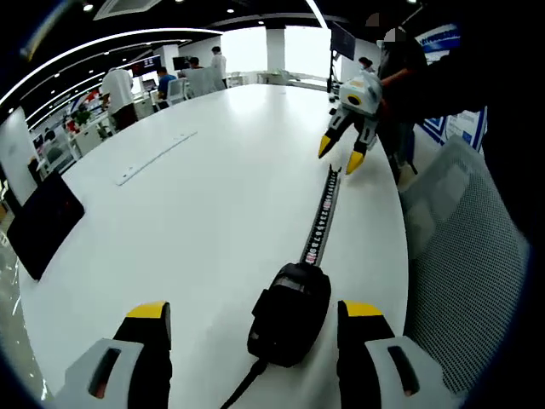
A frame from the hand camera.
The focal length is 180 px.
Which has the larger depth value, the spot at 290,252 or the spot at 318,184? Answer in JSON.

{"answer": "spot at 318,184"}

Estimate the true distance between the spot at 377,292 and the spot at 149,202. In millimetres, please. Answer in JSON.

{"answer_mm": 398}

What's the z-distance of the spot at 149,202 from the camera? In millimetres, please. Answer in JSON.

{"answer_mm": 295}

dist the spot at 318,184 to the spot at 193,171? In millimetres, please. Answer in JSON.

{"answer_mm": 255}

Estimate how far from the lens the spot at 140,297 is. In millimetres, please. Answer in JSON.

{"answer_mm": 173}

